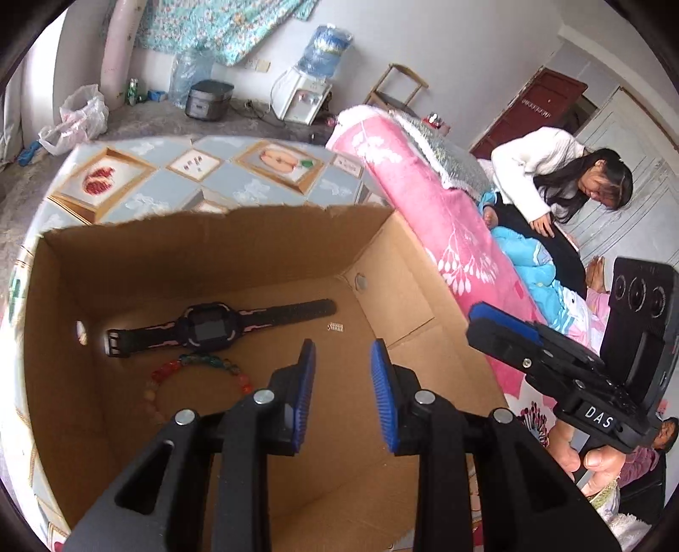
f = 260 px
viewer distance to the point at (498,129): 2129 mm.
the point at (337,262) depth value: 284 mm.
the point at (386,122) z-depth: 632 mm.
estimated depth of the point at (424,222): 481 mm.
